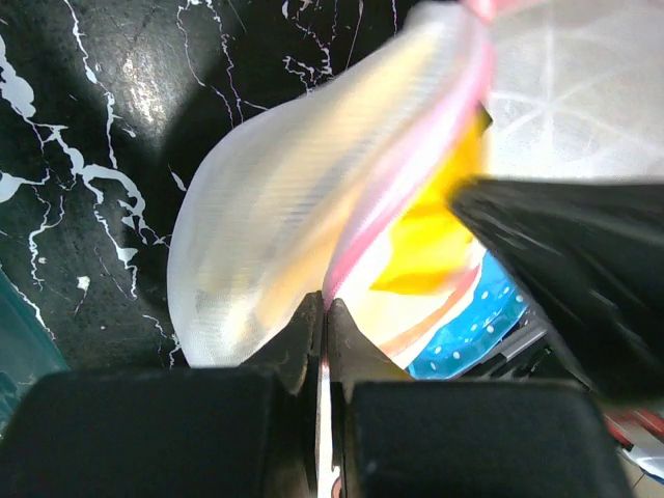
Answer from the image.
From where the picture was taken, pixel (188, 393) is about 34 mm away.
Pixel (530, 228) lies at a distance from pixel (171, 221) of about 147 mm.
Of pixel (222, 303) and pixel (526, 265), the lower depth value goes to pixel (526, 265).
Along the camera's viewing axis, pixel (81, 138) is 148 mm out.
